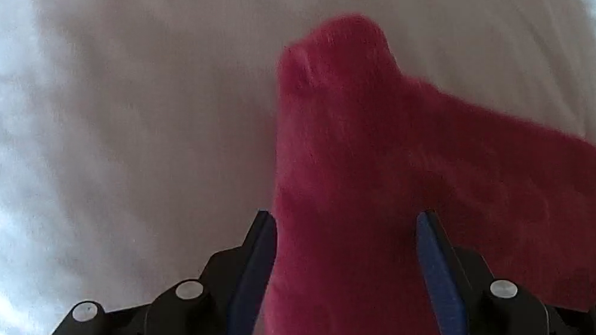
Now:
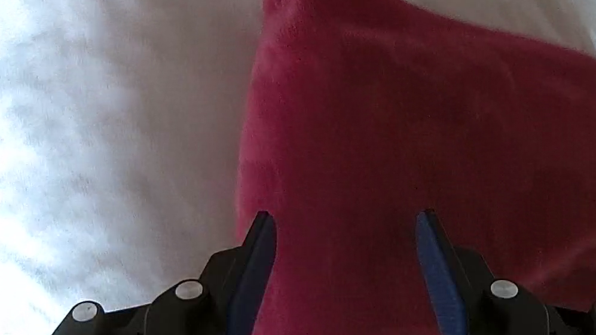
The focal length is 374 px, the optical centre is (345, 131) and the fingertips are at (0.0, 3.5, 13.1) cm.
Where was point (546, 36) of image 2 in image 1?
[559, 116]
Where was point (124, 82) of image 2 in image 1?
[110, 150]
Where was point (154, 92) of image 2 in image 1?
[147, 166]
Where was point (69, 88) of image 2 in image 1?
[44, 149]
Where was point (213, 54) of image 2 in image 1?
[215, 126]
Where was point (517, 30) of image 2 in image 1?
[535, 115]
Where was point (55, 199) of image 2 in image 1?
[40, 272]
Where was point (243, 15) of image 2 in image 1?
[250, 80]
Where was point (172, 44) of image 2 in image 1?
[164, 108]
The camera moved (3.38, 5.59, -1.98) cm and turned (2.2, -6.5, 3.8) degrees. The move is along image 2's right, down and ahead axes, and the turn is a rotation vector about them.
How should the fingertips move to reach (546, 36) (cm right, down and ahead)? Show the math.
Same point in image 1: (559, 116)
Lens distortion: significant, but it mostly cancels in the depth
Corrected for the turn = (559, 116) rotated by (-2.2, 6.5, -3.8) degrees = (618, 113)
Shift in y = 113 - 36 = 77 px
Pixels from centre = 113 - 131 = -18 px
Depth = (focal length × move down - pixels from centre × move ahead) / shift = (374 × 5.59 - (-18) × (-1.98)) / 77 = (2090.66 - 35.64) / 77 = 2055.02 / 77 = 26.7 cm
Right of the camera ≈ 16.5 cm
Down from the camera ≈ -7.7 cm
From the fingertips = (right, down, depth) - fingertips = (16.5, -7.7, 26.7) - (0.0, 3.5, 13.1) = (16.5, -11.2, 13.6) cm
Between the fingers? no
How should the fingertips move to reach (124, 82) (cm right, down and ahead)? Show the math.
Same point in image 1: (110, 150)
Lens distortion: too large to triangulate
Estimated depth ≈ 20.5 cm
Right of the camera ≈ -14.0 cm
Down from the camera ≈ -3.1 cm
From the fingertips = (right, down, depth) - fingertips = (-14.0, -3.1, 20.5) - (0.0, 3.5, 13.1) = (-14.0, -6.6, 7.4) cm
Between the fingers? no
